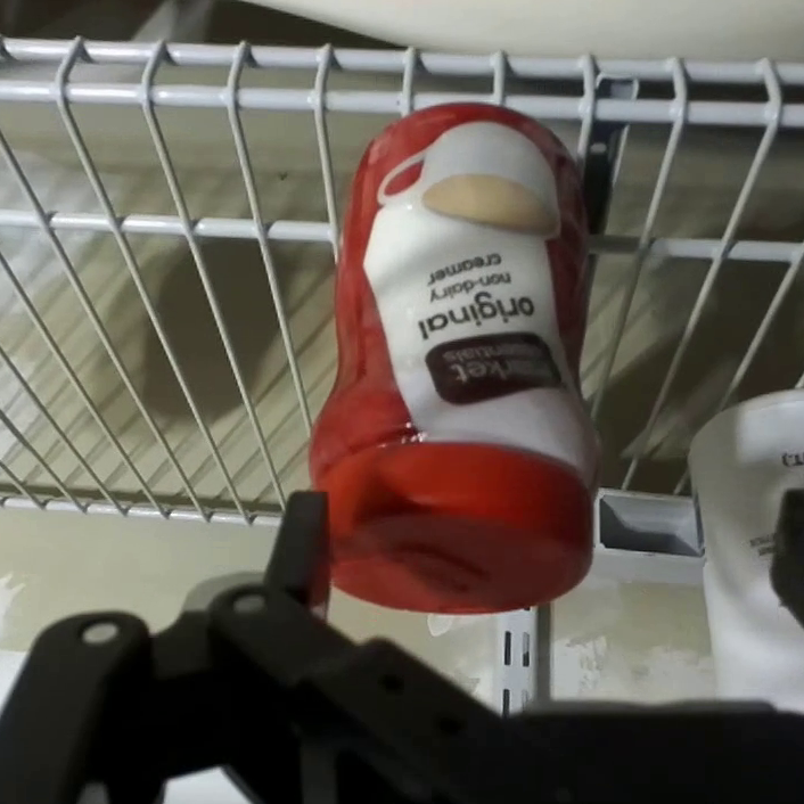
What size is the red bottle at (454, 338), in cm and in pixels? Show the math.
Real span ≈ 13.2 cm
Opposite edges: (454, 105), (454, 612)
Span in the image = 612 − 105 = 507 px
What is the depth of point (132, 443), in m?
0.425
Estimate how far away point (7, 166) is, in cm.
26.8
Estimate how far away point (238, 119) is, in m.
0.243
